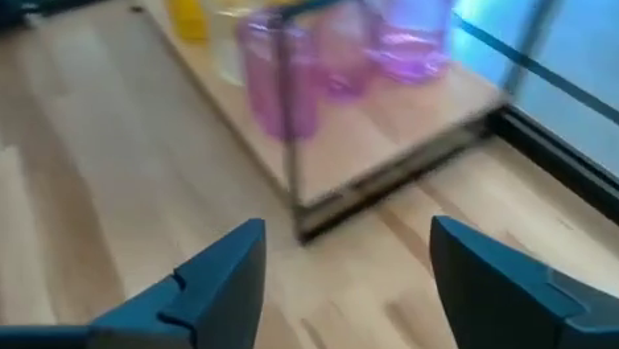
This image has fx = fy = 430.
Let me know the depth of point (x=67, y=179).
About 0.354 meters
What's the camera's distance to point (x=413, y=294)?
About 0.284 meters
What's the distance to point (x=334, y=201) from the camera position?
About 0.306 meters
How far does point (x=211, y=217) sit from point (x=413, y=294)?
About 0.156 meters
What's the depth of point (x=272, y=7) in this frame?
About 0.328 meters
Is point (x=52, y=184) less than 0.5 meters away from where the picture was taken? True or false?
True
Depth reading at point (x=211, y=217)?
About 0.326 meters
